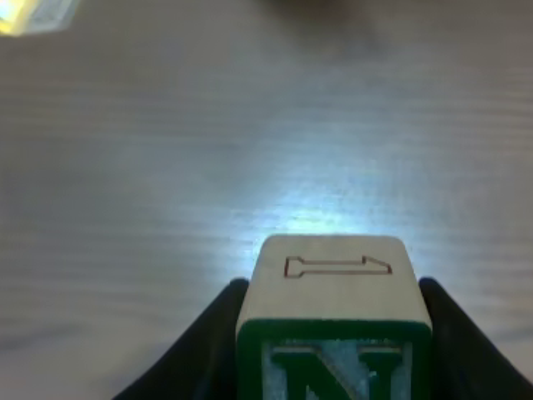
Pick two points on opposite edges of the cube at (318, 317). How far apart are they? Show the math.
Physical span ≈ 2.9 cm
Edge pixels: (240, 317), (428, 317)
Span in pixels = 428 − 240 = 188 px
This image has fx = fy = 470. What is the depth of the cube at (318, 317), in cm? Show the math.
Distance from the camera = focal length × physical span / span in pixels = 470 × 2.9 / 188 = 7.2 cm
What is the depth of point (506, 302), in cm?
21.0
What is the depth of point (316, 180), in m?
0.189
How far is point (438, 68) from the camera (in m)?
0.177
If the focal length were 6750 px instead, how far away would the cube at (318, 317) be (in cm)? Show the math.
Distance from the camera = focal length × physical span / span in pixels = 6750 × 2.9 / 188 = 104.1 cm
